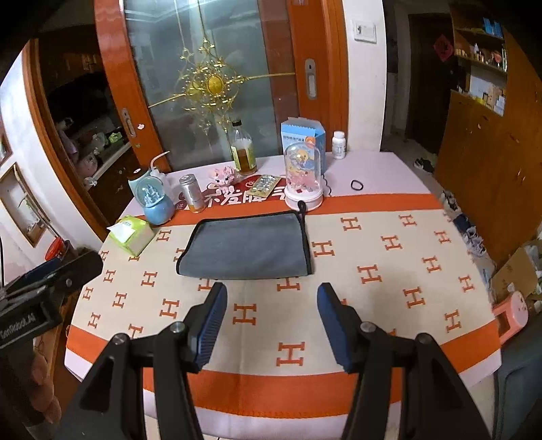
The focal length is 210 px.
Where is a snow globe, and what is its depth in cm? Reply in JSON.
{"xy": [301, 156], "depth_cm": 45.6}
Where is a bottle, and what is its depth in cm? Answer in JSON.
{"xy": [240, 139], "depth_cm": 62.8}
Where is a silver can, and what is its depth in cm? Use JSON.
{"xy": [190, 190], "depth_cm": 55.2}
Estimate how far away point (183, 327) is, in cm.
8.1
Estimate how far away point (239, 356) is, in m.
0.319
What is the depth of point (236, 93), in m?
0.644
